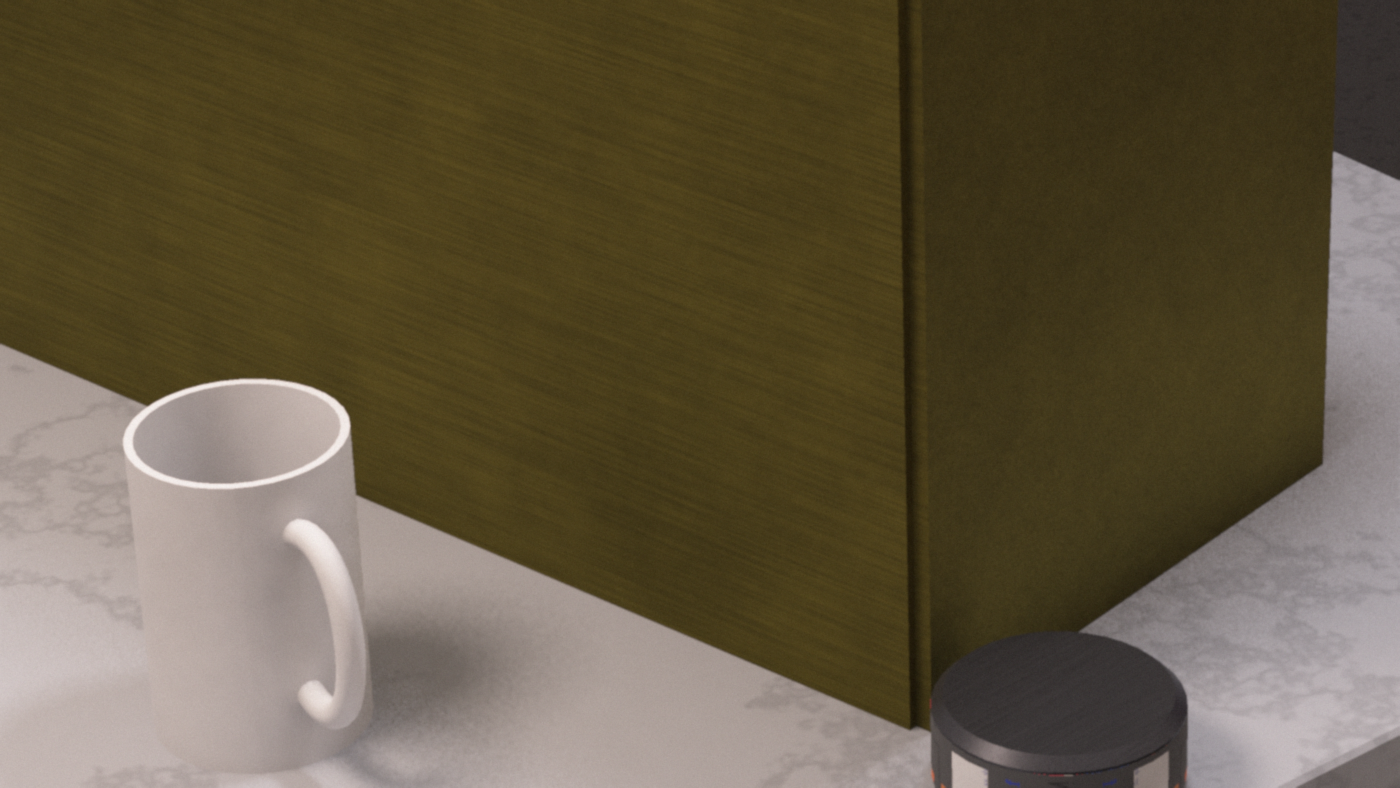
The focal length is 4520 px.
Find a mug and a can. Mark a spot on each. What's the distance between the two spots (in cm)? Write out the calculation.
Mug: at (250, 574), depth ≈ 149.6 cm
Can: at (1059, 716), depth ≈ 148.1 cm
Offset in the image plane ≈ 27.0 cm
Depth offset = 149.6 − 148.1 = 1.5 cm
Distance = √(offset in the image plane² + depth offset²) = √(27.0² + 1.5²) = 27.0 cm
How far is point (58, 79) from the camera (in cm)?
172.3
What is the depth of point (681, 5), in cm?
147.9
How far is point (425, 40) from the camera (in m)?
1.571
